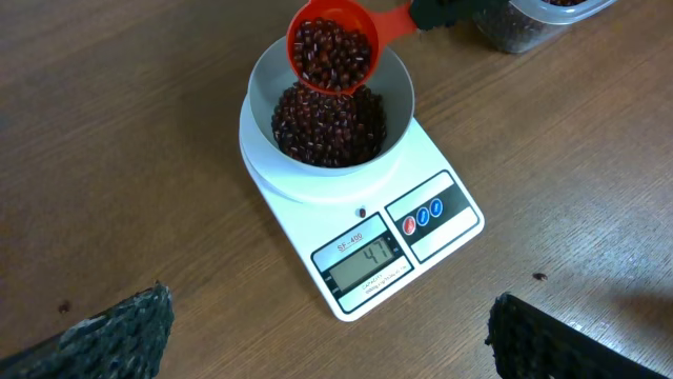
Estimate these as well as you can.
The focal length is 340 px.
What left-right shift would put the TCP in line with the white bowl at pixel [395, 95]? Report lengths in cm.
4.7 centimetres right.
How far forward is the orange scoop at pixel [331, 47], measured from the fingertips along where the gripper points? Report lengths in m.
0.167 metres.
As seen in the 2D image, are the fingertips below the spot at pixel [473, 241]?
Yes.
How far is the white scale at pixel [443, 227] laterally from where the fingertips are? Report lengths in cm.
9.1 centimetres right.
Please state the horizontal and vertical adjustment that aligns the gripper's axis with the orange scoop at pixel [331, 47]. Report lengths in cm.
0.3 centimetres left and 5.8 centimetres up.
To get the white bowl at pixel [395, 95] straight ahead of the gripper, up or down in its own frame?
Up.
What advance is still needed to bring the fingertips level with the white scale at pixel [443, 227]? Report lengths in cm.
17.6 centimetres.
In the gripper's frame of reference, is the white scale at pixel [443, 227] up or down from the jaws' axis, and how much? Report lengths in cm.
8.4 centimetres down.
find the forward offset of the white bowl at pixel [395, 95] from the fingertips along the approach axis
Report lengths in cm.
20.3 centimetres.
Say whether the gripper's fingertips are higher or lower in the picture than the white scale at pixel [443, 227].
Lower.
